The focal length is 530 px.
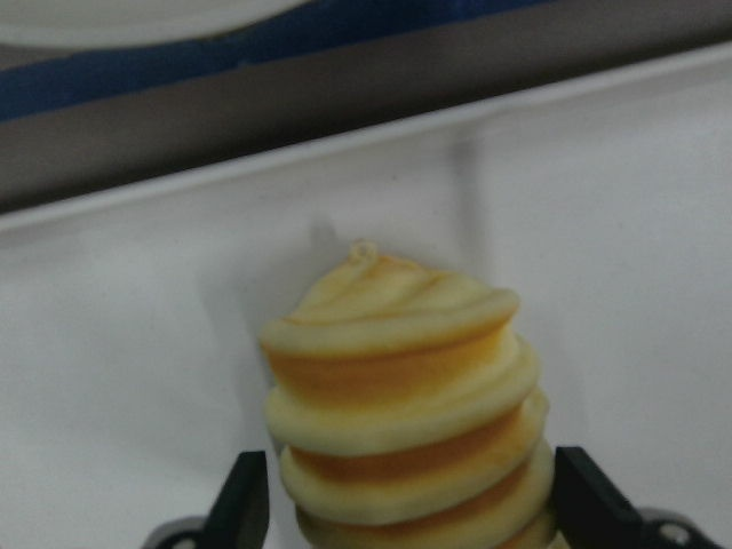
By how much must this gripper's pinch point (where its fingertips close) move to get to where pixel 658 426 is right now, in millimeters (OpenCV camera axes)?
(77, -11, 2)

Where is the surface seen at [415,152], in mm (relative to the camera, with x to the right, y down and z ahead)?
(11, -29, 125)

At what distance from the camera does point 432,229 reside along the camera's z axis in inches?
5.24

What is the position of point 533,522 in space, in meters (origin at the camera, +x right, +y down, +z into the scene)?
(0.038, 0.057, 0.123)

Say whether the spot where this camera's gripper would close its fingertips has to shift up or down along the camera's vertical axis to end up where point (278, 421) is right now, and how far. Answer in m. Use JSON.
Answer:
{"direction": "up", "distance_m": 0.026}

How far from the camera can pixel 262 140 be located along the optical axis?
0.123 metres

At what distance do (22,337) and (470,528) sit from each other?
11.8 centimetres

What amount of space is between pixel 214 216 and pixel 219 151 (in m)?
0.015

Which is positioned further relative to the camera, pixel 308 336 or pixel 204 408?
pixel 204 408

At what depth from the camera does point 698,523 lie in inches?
7.04

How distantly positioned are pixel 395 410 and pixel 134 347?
0.075 meters

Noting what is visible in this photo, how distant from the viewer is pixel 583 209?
134mm

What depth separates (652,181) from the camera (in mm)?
133

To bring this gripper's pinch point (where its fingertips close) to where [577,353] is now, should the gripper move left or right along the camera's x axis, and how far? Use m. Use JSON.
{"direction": "right", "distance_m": 0.047}

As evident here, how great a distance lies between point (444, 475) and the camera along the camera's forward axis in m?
0.108

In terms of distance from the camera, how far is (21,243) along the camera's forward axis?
0.411 feet

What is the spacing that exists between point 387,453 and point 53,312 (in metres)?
0.091

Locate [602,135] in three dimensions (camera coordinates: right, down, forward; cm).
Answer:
(5.6, -3.3, 12.8)

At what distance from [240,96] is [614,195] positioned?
94 mm

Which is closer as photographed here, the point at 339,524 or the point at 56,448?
the point at 339,524

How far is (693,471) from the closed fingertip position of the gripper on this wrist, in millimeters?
93

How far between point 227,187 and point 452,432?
7.4 centimetres

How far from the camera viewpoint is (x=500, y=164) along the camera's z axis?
0.128 metres

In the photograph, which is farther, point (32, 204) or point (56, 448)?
point (56, 448)

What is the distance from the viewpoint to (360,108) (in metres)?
0.123
